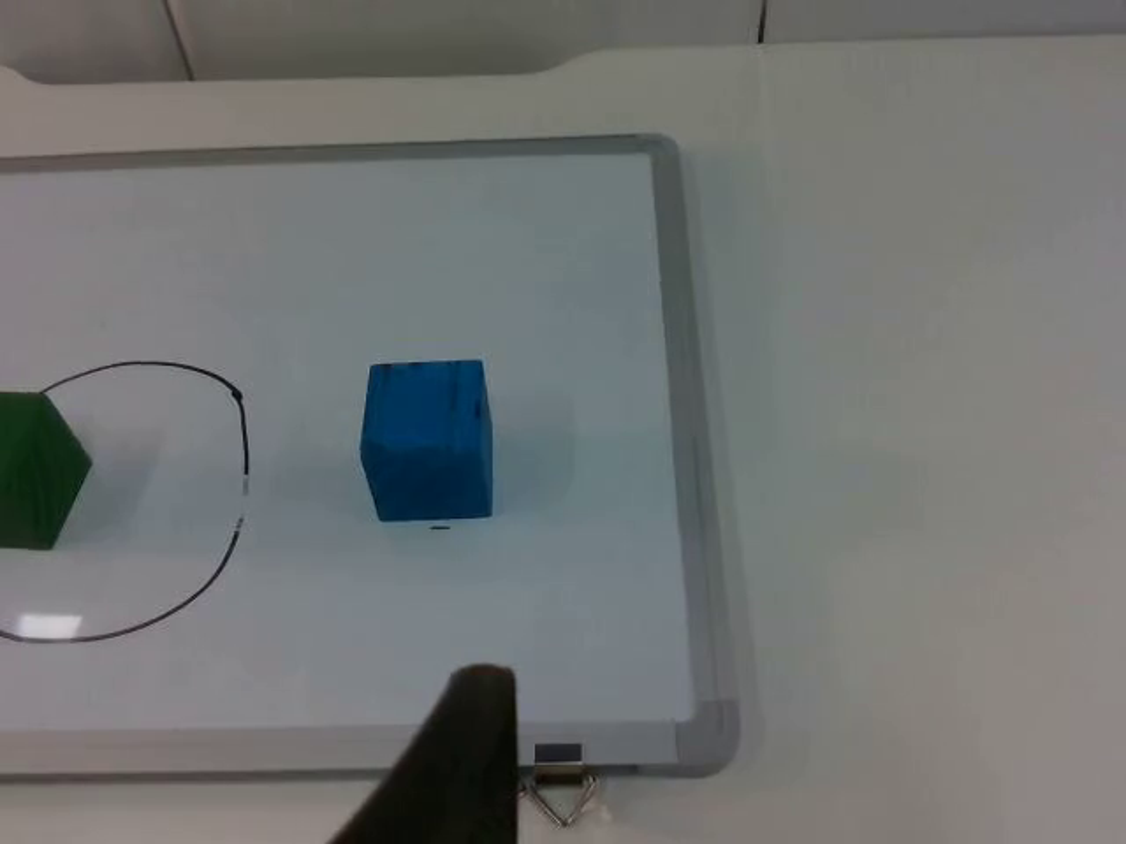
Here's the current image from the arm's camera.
1. Find the distance between the metal clip at (560, 800) and the camera.
A) 843 mm B) 1834 mm C) 387 mm
C
2. How wide is the blue cube at (426, 442) where the fingers would close on it?
A) 53 mm B) 77 mm
A
3. Could you estimate how far the green cube at (36, 472) is from the camera?
A) 262 mm B) 449 mm
B
